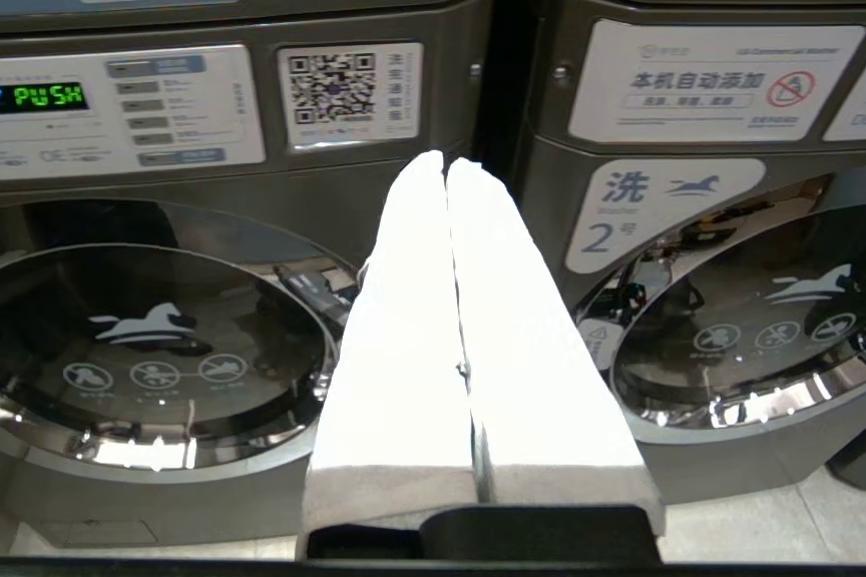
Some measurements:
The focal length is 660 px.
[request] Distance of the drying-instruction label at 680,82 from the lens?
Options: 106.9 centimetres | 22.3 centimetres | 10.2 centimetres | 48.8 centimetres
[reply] 48.8 centimetres
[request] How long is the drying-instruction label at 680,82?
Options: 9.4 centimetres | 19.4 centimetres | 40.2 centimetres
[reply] 19.4 centimetres
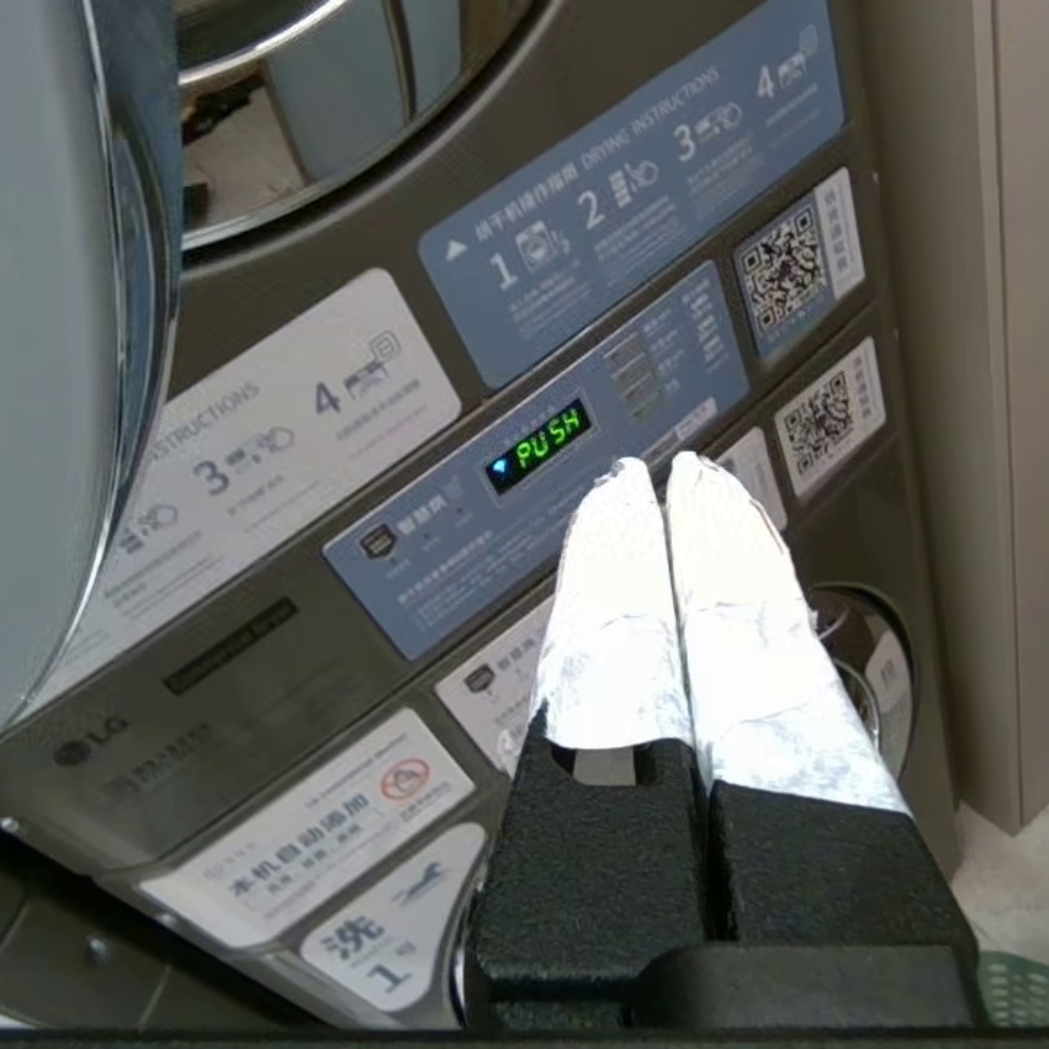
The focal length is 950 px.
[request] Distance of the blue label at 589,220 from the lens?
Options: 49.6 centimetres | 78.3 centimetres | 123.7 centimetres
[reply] 49.6 centimetres
